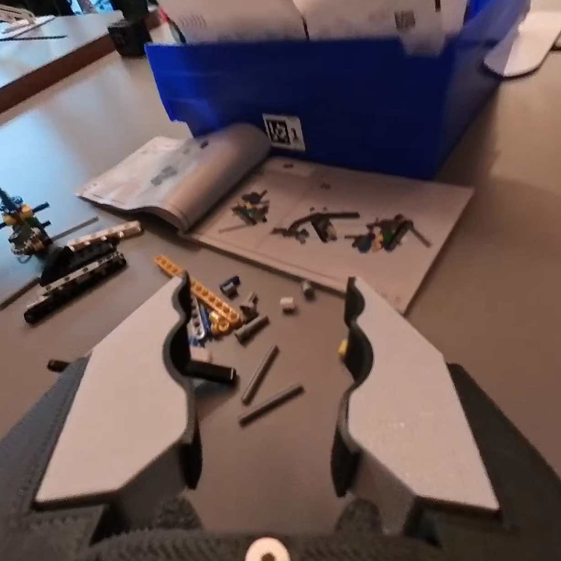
- Compute the depth of the point at x=339, y=206 in camera coordinates. Report lengths in centimeters.
- The camera sees the point at x=339, y=206 at a depth of 29.8 centimeters.
- How far from the point at x=339, y=206 is the point at x=48, y=105 in centimeters?
- The estimated distance from the point at x=339, y=206 to the point at x=48, y=105 is 61.8 centimeters.
- What's the camera depth reading for the point at x=350, y=312 in centimeters?
- The point at x=350, y=312 is at a depth of 12.7 centimeters.
- I need to know: is the point at x=17, y=180 nearer the camera than the point at x=48, y=105 is? True or false?
- True
- Along the camera's depth axis, how much farther is the point at x=49, y=220 than the point at x=343, y=281 in centimeters?
- How much farther the point at x=49, y=220 is than the point at x=343, y=281 from the camera: 14.0 centimeters.
- What's the spatial distance between the point at x=15, y=369 and the point at x=343, y=281 in centimeters?
- The actual distance between the point at x=15, y=369 and the point at x=343, y=281 is close to 23.7 centimeters.
- Is the point at x=15, y=369 less than 20 centimeters away from where the picture was taken? True or false?
- False
- Distance from the point at x=350, y=312 to the point at x=49, y=220 in centimeters?
- Measured point to point, the point at x=49, y=220 and the point at x=350, y=312 are 37.5 centimeters apart.
